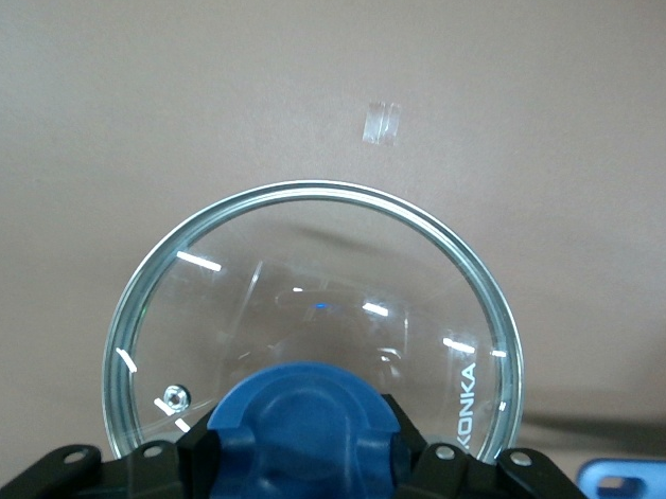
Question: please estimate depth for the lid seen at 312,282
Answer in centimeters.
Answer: 28.9cm

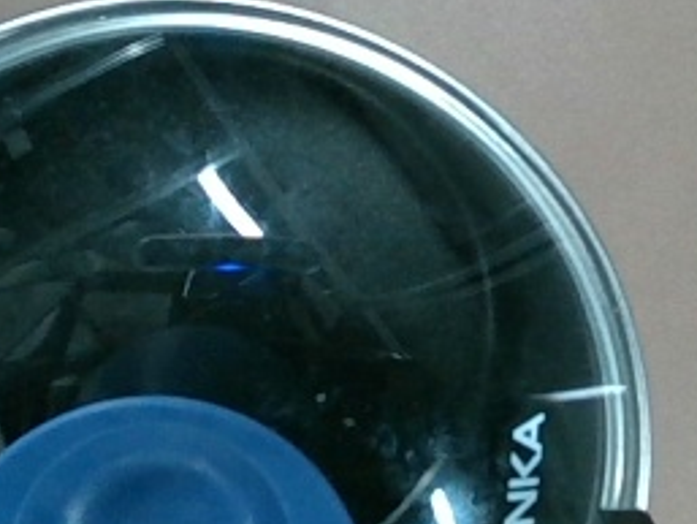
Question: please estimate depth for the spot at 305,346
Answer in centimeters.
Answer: 22.3cm

